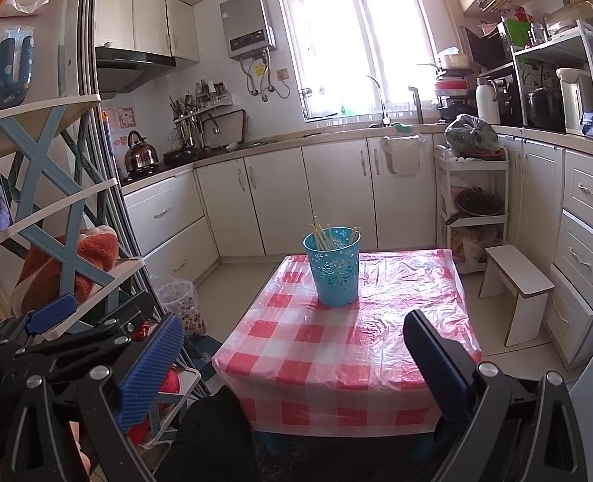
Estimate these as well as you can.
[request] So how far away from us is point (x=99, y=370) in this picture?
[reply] The distance between the lens and point (x=99, y=370) is 0.067 m.
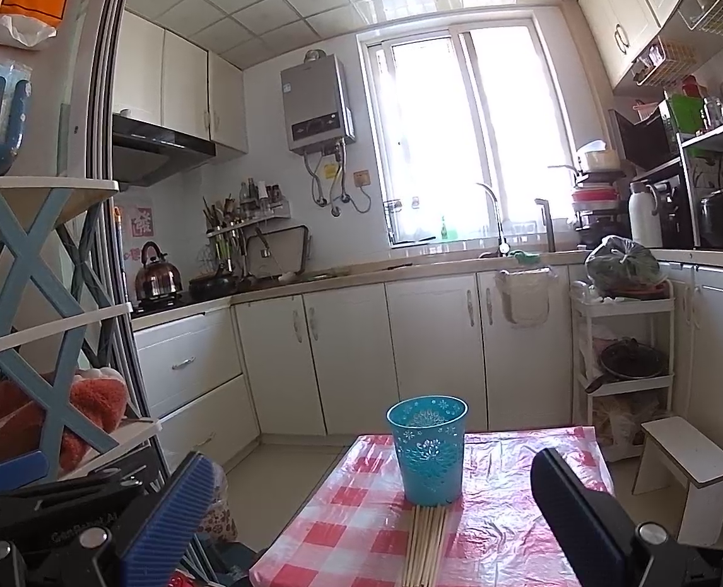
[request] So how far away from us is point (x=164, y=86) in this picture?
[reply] The distance between the lens and point (x=164, y=86) is 1.588 m.
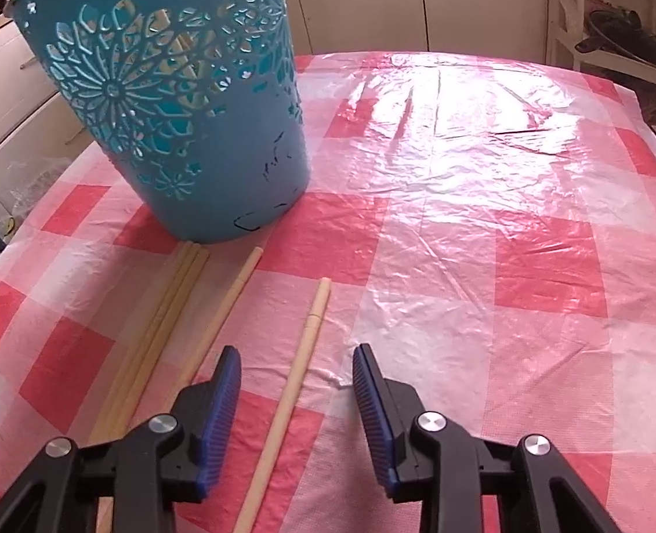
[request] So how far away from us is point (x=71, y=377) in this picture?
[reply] The distance between the lens and point (x=71, y=377) is 0.140 m.
